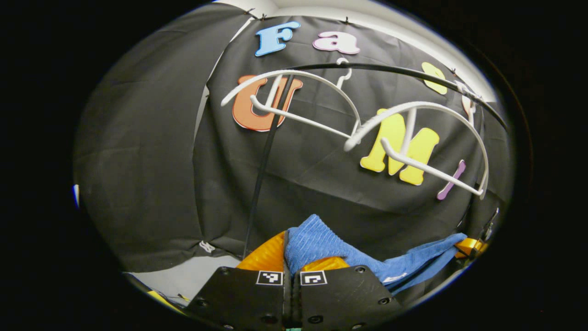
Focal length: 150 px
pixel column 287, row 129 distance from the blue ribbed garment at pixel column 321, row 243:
20.5 in
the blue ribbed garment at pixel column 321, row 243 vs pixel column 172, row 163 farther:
pixel column 172, row 163
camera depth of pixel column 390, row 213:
20.4 in
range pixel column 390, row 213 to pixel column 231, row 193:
30.7 in
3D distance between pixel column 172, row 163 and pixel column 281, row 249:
27.7 in
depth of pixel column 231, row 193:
27.9 in
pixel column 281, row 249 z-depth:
3.8 in
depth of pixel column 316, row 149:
21.8 in
